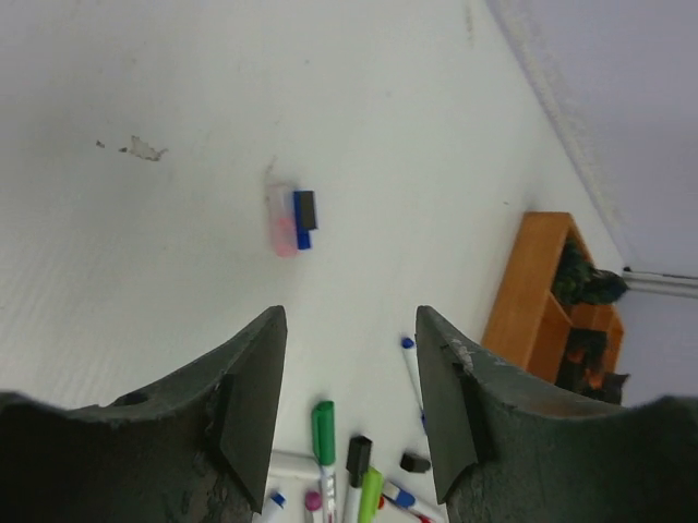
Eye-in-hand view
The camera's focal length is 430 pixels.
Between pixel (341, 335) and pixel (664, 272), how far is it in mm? Estimated: 782 mm.
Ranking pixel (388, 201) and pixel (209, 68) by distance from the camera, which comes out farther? Pixel (388, 201), I'd say.
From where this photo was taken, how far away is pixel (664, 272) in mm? About 793 mm.
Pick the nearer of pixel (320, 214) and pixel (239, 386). The nearer one is pixel (239, 386).
